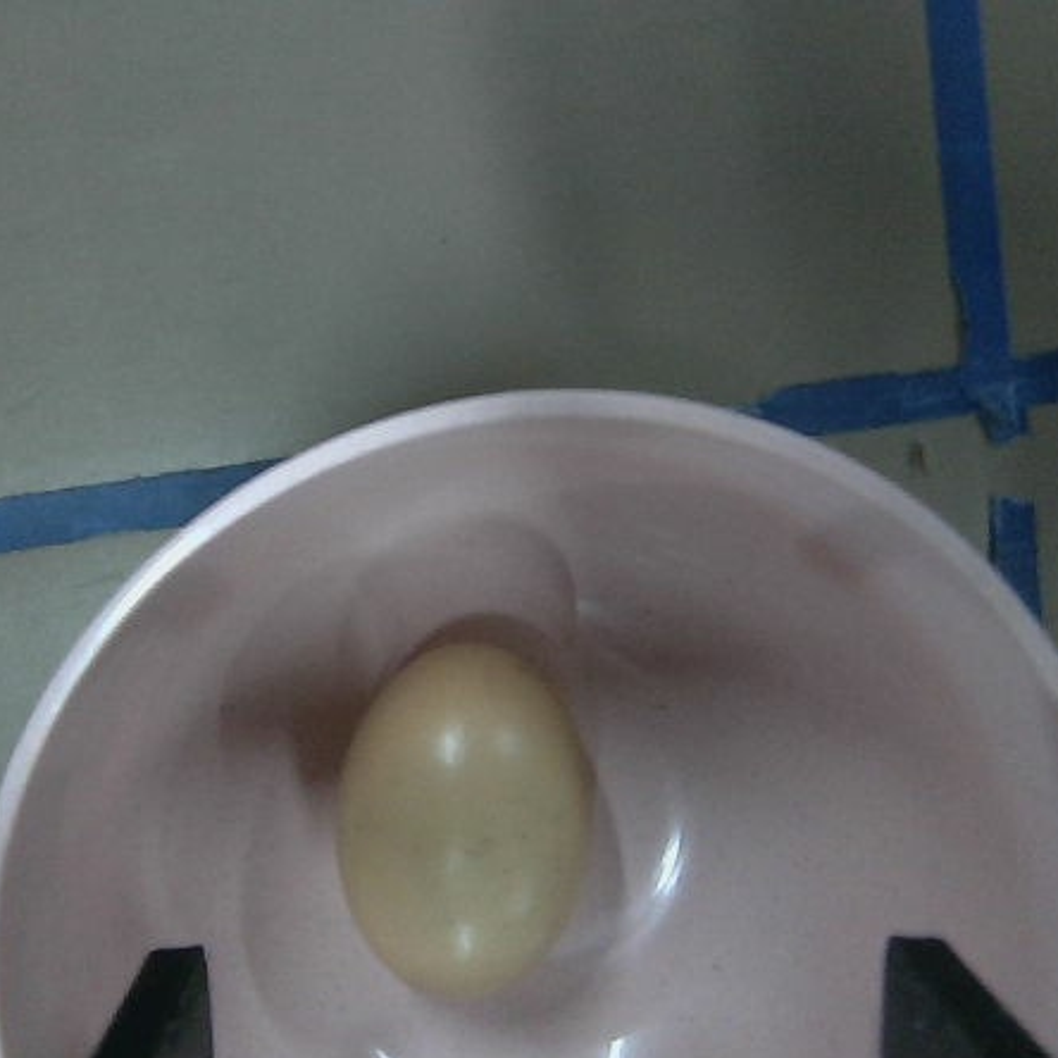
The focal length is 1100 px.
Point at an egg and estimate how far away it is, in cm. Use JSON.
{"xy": [470, 775], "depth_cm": 17.2}
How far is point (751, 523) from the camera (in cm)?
15.4
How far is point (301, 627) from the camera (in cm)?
18.2
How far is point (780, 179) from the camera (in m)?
0.199
